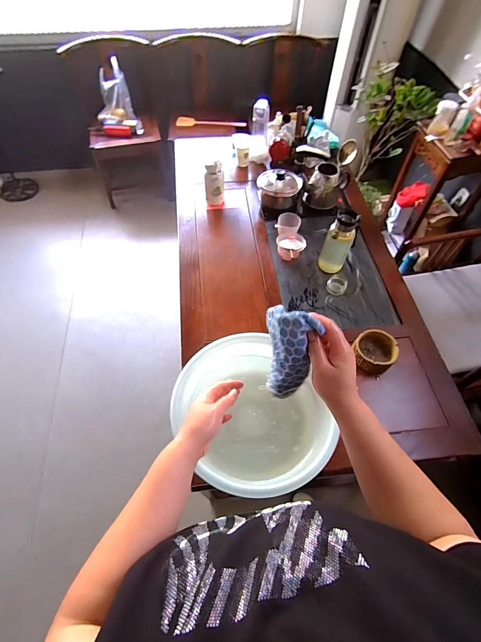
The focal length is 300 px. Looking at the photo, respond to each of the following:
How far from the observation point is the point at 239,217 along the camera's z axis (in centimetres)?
123.3

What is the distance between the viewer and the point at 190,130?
2035 mm

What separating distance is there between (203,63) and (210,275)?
171.9cm

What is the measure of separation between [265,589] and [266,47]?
256.0 centimetres

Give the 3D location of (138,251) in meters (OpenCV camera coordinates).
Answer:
(-0.703, -0.443, 2.117)

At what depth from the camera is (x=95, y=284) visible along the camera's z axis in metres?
1.95

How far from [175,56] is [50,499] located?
254.0 cm

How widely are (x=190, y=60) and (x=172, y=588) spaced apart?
2557 millimetres

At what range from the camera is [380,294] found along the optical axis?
101.6 cm

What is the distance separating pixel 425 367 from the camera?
859 mm

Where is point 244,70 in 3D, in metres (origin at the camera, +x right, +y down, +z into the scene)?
(0.021, -1.490, 2.069)

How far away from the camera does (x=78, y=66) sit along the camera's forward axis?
1992 mm

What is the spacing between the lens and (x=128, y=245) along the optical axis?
2.14 meters

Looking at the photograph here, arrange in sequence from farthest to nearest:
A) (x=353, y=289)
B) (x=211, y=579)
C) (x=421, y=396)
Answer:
(x=353, y=289), (x=421, y=396), (x=211, y=579)

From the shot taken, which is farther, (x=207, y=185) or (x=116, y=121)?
(x=116, y=121)

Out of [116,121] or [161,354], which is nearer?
[161,354]

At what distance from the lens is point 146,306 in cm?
179.4

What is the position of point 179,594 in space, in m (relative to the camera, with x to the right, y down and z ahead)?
(-0.057, 0.257, 0.244)

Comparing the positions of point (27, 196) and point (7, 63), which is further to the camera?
point (27, 196)

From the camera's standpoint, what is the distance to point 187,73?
6.844 feet

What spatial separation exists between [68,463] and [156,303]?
97.0cm

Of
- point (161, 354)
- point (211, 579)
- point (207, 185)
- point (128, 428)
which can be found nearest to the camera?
point (211, 579)

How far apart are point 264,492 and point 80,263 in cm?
195.8
